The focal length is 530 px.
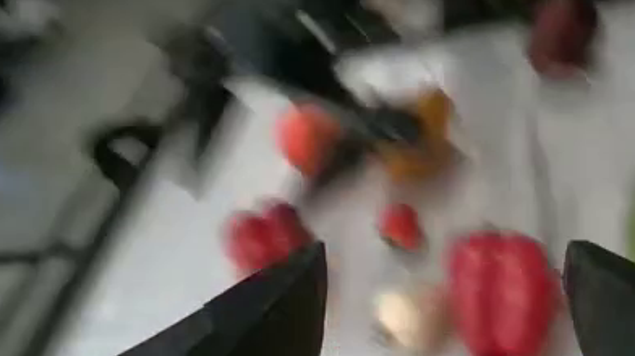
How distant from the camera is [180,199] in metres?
0.56

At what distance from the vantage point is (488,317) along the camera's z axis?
289mm

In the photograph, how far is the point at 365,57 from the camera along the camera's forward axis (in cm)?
63.7

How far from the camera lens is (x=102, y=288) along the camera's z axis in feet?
1.68

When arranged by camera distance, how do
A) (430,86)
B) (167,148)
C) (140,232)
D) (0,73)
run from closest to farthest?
(430,86), (140,232), (167,148), (0,73)

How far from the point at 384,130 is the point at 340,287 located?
0.477 feet

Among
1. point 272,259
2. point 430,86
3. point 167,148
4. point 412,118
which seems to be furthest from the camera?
point 167,148

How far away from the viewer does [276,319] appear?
76mm

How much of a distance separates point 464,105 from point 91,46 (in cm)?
339.5

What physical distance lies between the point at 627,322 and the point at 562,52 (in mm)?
446

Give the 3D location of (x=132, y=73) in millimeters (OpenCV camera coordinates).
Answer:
(-966, -554, 2952)

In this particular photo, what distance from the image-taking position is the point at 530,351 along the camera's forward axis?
283 millimetres

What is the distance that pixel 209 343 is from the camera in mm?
66

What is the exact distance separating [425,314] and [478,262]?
53mm

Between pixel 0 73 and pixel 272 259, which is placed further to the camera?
pixel 0 73

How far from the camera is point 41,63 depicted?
11.468 ft

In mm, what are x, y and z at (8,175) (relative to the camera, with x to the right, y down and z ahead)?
(-1373, -11, 2585)

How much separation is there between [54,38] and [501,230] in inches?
156.98

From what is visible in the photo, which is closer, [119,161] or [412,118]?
[412,118]

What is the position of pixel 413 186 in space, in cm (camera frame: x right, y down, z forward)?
(8.5, 0.8, 45.4)

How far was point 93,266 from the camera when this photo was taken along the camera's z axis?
0.54 m

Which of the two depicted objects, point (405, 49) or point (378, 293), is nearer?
point (378, 293)

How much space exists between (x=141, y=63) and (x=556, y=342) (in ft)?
9.81
